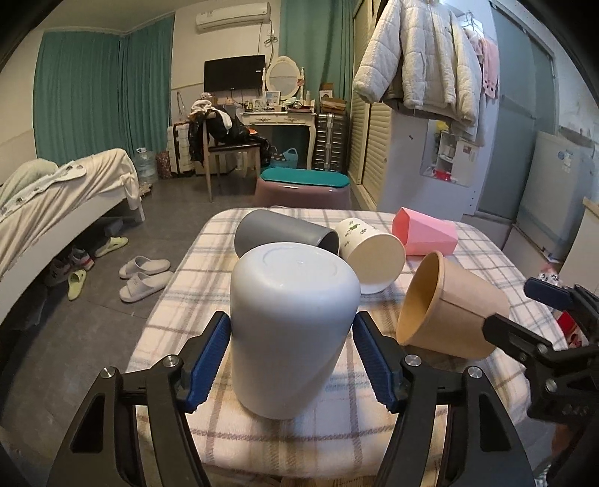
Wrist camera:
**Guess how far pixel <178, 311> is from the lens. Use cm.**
Somewhere near 21.6 cm.

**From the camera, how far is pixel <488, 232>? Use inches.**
Depth: 48.0 in.

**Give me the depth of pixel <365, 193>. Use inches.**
66.7 in.

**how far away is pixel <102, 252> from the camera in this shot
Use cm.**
Maybe 110.4 cm.

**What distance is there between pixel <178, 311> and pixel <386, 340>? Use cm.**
I get 20.6 cm.

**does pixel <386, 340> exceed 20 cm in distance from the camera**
no

